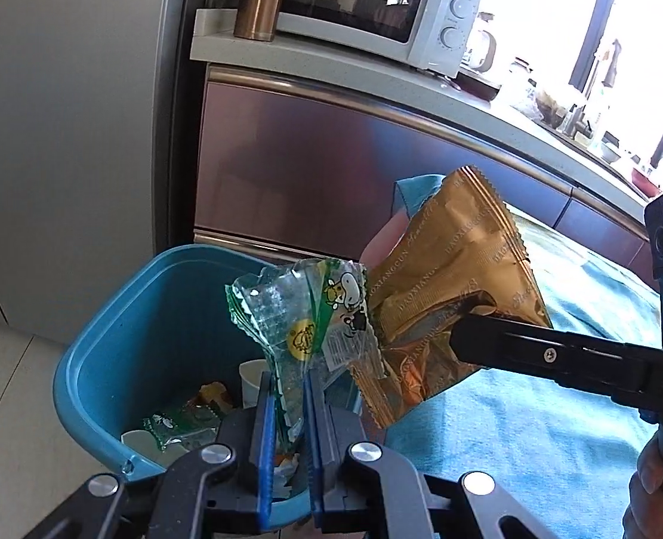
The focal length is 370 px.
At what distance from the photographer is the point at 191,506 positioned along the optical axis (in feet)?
0.182

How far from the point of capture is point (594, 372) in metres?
0.098

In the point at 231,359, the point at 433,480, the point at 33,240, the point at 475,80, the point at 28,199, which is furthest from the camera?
the point at 475,80

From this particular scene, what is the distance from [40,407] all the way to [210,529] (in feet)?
3.235

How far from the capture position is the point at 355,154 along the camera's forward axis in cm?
59.5

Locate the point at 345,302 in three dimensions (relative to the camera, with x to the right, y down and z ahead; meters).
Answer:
(0.006, 0.013, 0.142)

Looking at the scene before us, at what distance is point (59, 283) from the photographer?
63.9cm

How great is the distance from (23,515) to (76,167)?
78.5 cm

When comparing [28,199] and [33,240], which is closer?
[28,199]

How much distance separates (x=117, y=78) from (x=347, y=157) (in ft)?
1.265

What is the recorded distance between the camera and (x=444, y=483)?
7.3cm

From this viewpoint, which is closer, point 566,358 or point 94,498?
point 94,498

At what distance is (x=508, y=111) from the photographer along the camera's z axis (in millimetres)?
711

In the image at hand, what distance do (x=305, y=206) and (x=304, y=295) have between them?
0.548 metres

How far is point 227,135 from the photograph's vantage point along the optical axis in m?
0.566

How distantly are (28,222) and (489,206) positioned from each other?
0.761 metres

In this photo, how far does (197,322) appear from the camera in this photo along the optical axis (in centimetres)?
32.9

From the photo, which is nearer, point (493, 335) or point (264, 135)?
point (493, 335)

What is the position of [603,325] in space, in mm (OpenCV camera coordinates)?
(286, 52, 303)

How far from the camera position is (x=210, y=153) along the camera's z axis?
0.586 meters

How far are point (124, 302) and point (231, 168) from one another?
417 millimetres

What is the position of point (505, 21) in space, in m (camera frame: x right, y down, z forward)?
(0.625, -0.848, 0.944)

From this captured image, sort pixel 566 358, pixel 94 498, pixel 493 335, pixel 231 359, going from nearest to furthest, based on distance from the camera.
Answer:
pixel 94 498
pixel 566 358
pixel 493 335
pixel 231 359
